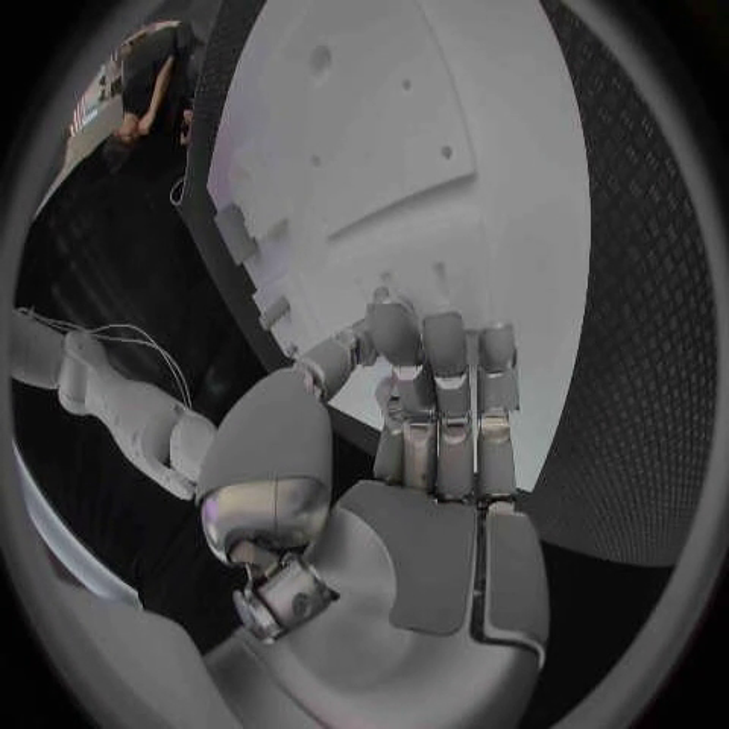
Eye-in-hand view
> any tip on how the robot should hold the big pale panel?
grip it firmly by the edge
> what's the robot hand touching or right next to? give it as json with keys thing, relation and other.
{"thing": "robot hand", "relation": "next to", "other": "large pale panel"}
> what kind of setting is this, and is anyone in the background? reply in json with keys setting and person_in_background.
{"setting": "indoor robot workspace with dark surroundings", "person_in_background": true}
> is the white board at (457, 199) more distant from the lens than the spot at pixel (369, 266)
No.
> Ranking the spot at pixel (318, 201) and the spot at pixel (321, 274) by distance from the camera, which comes out farther? Reply in plain English.
I'd go with the spot at pixel (321, 274).
> More than 3.3 cm between the camera and the spot at pixel (483, 157)?
Yes.
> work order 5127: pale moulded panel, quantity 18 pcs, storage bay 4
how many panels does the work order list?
the work order lists 18 pcs.
